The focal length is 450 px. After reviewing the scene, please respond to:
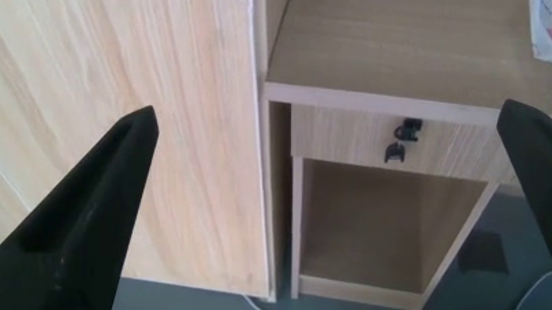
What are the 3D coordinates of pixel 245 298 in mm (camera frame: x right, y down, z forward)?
(-74, 353, 1102)

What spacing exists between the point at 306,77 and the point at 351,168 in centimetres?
66.8

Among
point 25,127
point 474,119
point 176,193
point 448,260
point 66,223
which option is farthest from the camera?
point 448,260

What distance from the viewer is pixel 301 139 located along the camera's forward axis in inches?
23.67

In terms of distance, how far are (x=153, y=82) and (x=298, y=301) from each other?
2.434 feet

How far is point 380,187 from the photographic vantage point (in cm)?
112.3

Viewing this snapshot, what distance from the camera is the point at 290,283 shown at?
1107 millimetres

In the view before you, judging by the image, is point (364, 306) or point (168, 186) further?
point (364, 306)

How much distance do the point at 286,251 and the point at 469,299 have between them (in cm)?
47.7

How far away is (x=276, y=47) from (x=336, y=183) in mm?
636

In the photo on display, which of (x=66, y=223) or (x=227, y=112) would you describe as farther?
(x=227, y=112)

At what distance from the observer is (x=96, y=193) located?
9.6 cm

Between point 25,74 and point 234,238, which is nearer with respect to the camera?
point 25,74

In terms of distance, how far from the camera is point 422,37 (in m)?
0.56

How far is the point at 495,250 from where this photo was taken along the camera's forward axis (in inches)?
45.29

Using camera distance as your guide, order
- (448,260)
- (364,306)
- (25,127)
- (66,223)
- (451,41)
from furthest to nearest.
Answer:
(364,306) > (448,260) > (25,127) > (451,41) > (66,223)

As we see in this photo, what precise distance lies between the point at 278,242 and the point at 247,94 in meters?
0.43

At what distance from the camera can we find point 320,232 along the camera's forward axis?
1.06 metres

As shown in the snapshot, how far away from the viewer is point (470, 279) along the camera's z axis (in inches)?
43.93

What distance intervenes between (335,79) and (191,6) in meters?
0.18

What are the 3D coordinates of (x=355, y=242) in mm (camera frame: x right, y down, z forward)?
(188, 206, 1044)

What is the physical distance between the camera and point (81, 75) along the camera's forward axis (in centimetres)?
55.2

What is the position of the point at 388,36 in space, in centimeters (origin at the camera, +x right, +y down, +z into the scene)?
(14.6, -15.2, 56.5)
